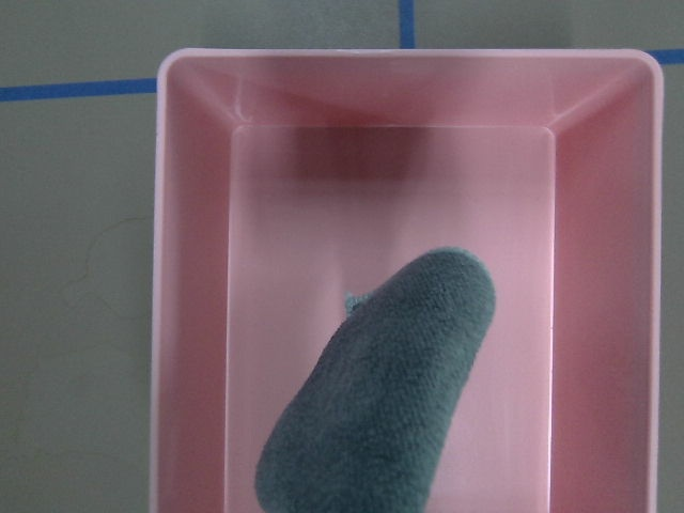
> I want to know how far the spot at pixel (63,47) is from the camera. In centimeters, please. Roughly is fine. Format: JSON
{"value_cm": 35}
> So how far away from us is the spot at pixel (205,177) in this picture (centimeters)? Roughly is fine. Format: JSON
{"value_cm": 30}
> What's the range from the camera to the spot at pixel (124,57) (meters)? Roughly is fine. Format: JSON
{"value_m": 0.35}
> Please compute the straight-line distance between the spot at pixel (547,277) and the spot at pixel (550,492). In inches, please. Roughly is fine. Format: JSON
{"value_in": 6}
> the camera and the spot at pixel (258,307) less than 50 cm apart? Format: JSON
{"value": true}
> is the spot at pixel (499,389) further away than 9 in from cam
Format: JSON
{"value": true}
